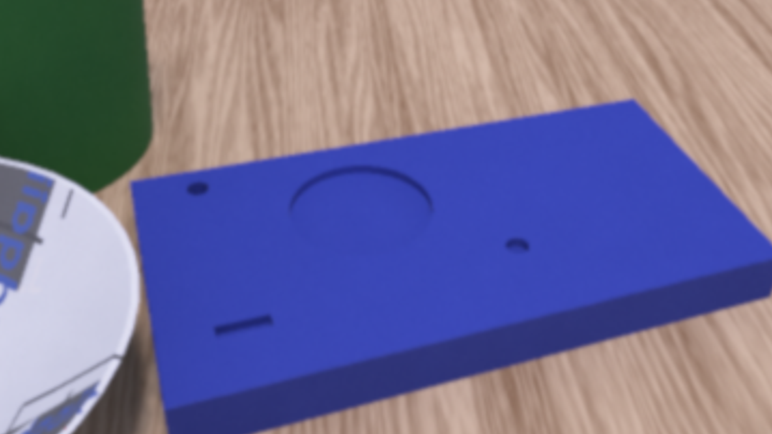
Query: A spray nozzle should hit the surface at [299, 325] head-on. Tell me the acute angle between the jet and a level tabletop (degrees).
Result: 90°.
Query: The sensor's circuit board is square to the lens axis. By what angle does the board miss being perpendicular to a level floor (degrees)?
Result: 40°.
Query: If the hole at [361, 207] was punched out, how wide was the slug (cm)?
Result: 4.4 centimeters.
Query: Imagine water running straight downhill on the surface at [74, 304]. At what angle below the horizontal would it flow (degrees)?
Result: 46°.
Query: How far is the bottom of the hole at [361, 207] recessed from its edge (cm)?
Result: 0.3 centimeters.
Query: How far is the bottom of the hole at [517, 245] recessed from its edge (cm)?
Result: 0.3 centimeters.
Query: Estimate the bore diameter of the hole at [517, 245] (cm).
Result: 0.7 centimeters.
